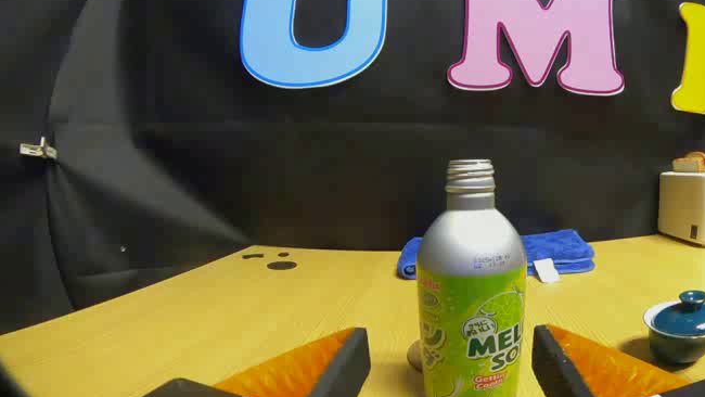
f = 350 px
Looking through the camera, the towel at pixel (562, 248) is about 0.486 m away.
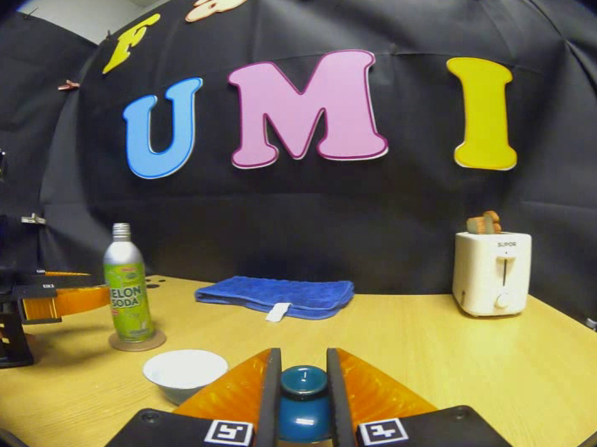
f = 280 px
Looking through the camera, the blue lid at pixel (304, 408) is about 0.087 m away.
